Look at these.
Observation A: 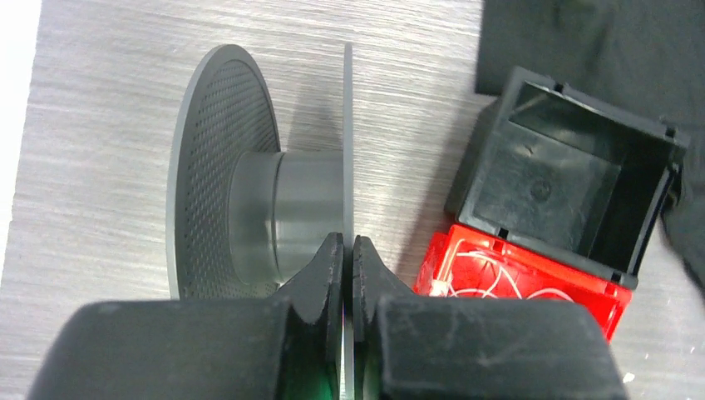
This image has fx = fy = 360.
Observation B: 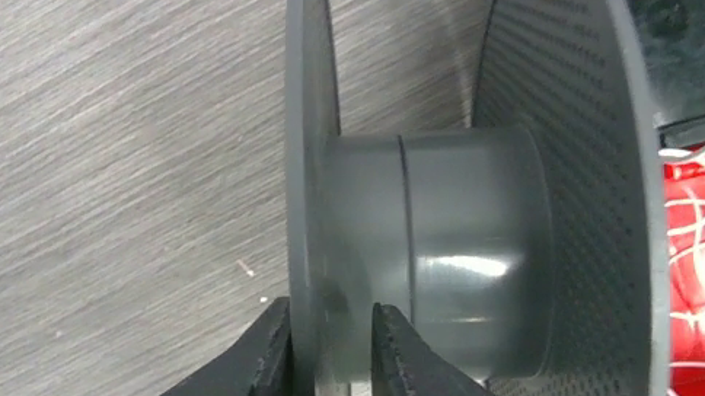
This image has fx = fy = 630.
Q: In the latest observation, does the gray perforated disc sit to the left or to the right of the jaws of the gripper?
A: right
